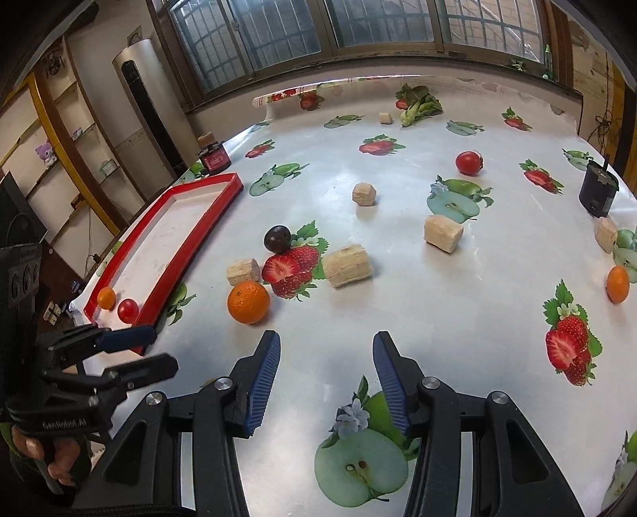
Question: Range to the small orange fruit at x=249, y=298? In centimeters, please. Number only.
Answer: 18.4

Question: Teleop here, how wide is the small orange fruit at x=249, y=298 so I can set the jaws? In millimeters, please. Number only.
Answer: 35

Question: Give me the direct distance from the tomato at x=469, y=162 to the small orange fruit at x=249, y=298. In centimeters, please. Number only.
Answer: 29.6

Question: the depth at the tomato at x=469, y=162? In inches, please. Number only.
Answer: 9.7

